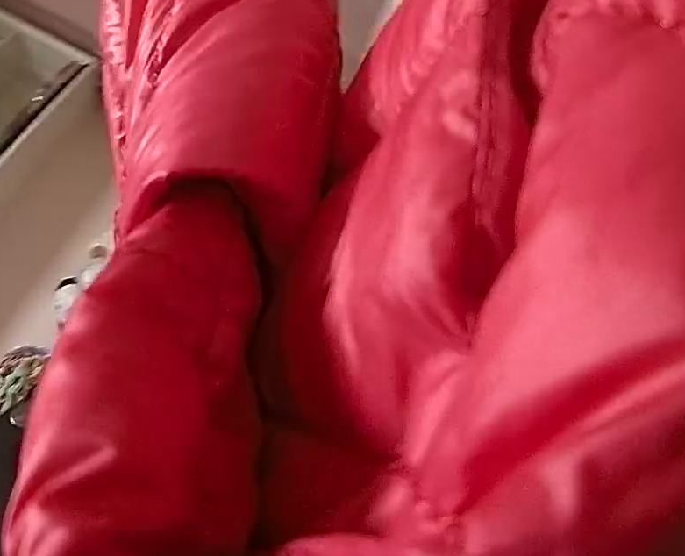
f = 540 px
**Question:** Estimate how far from the lens the spot at <4, 113> is.
**Answer:** About 1.58 meters from the camera.

**Question:** What distance is there between the spot at <3, 104> and the spot at <37, 238>?
**Answer:** I'd say 0.53 meters.

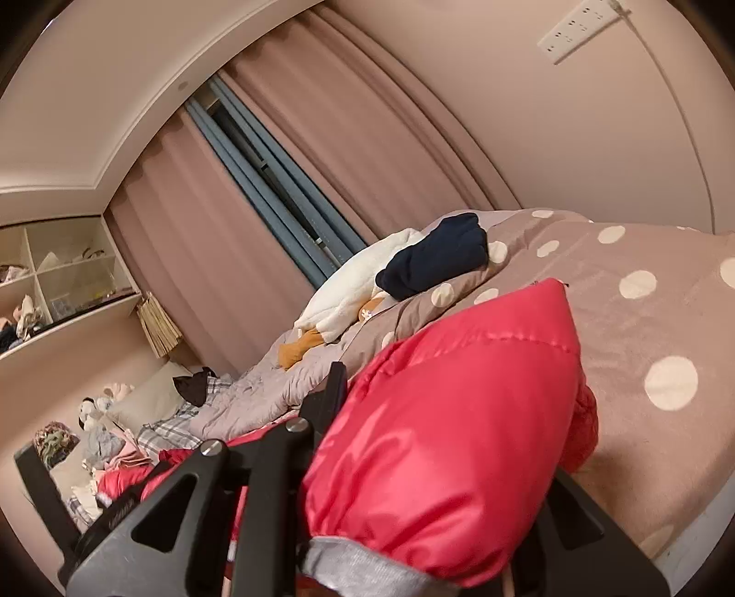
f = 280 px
**Question:** Estimate how far from the lens the spot at <571, 121> is.
**Answer:** About 0.64 meters from the camera.

**Question:** What distance is there between the spot at <308, 213> and the spot at <306, 155>?
**Answer:** I'd say 0.33 meters.

